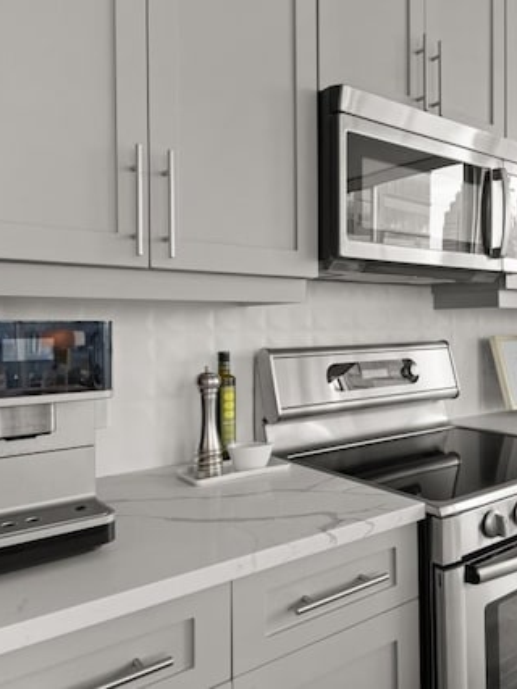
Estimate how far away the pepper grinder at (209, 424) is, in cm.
155.0
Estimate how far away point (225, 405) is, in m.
1.631
